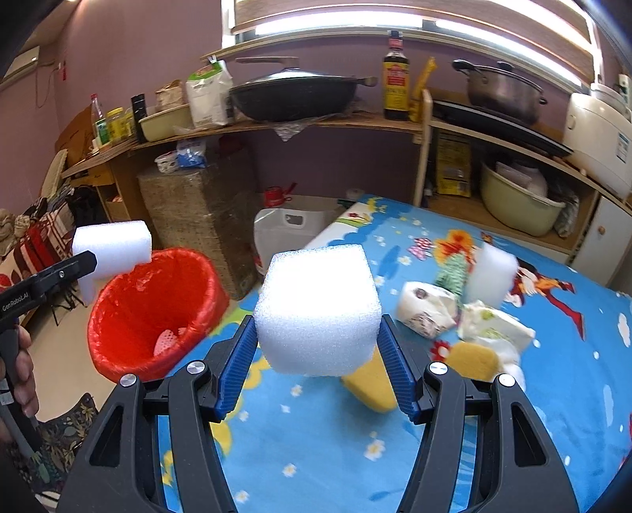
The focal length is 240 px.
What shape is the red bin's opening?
The red bin's opening is round.
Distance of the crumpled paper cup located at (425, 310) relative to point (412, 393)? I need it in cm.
18.1 cm
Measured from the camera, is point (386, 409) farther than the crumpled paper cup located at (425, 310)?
nope
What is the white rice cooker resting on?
The wooden shelf on the right
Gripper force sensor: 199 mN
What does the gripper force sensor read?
The gripper force sensor reads 199 mN.
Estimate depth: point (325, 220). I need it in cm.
68.9 cm
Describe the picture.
A gripper holds a white foam block over a table with a blue patterned cloth, with a red bin and shelves of cookware behind it.
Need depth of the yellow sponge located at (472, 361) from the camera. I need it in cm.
16.6 cm
